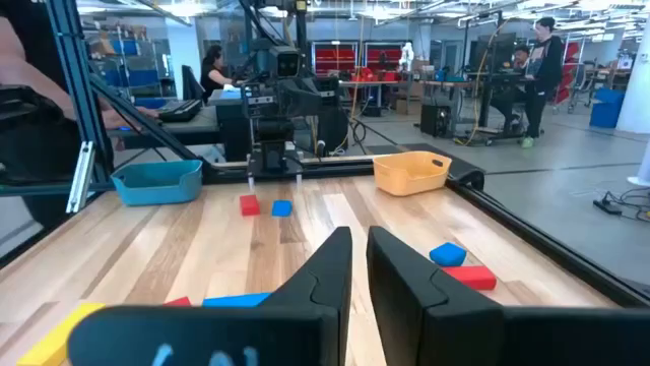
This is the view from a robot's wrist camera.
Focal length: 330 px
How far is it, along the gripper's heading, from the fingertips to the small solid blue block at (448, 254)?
10.5 in

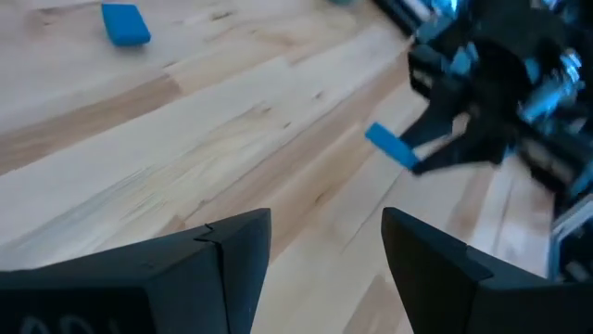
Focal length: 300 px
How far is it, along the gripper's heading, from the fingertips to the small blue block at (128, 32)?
8.2 in

